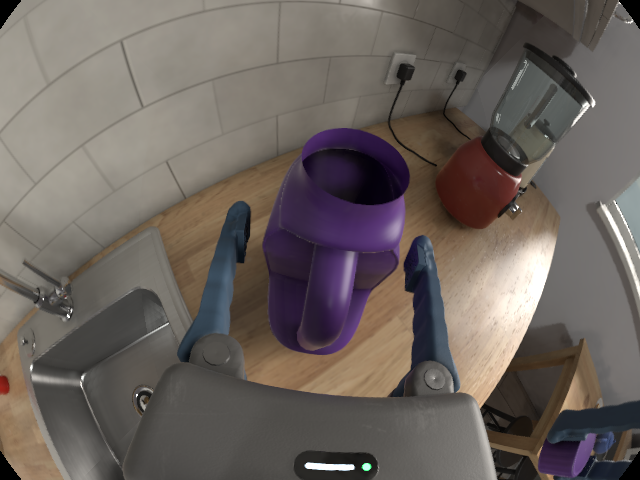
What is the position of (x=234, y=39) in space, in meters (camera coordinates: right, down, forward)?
(-0.110, -0.257, 0.202)

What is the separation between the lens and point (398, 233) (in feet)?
0.371

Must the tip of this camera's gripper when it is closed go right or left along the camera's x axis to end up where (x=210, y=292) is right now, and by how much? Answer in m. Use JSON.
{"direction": "left", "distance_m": 0.055}

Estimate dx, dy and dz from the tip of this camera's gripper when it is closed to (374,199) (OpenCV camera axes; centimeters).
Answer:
(4.4, -3.6, 4.1)

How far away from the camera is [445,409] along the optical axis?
0.047 meters

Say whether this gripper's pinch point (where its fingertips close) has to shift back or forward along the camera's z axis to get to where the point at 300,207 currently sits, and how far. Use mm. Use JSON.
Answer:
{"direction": "back", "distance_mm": 70}

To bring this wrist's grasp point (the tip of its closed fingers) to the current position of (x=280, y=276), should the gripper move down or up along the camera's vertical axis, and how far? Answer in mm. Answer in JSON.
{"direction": "down", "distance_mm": 34}

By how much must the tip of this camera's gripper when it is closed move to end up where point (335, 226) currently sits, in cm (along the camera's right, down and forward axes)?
(-0.2, -0.2, -7.5)

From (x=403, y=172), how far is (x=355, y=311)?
0.421ft

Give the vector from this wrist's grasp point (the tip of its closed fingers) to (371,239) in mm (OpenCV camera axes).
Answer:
(15, 4, -71)

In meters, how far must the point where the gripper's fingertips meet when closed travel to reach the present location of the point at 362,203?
0.083

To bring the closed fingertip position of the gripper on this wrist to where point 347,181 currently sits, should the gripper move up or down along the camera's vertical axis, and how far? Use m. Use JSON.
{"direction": "up", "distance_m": 0.056}

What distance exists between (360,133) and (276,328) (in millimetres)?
164

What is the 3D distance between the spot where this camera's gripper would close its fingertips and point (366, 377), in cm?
22.4

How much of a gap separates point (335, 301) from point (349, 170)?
0.484ft

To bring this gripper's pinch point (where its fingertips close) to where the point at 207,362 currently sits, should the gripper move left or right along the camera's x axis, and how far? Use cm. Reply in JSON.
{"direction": "left", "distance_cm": 4.4}

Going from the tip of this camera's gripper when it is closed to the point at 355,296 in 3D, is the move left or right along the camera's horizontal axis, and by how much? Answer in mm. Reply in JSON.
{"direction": "right", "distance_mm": 22}

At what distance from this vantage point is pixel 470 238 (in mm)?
410

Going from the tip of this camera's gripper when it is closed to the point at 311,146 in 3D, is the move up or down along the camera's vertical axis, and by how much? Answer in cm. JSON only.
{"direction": "up", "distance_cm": 4.4}

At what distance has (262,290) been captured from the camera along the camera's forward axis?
318mm
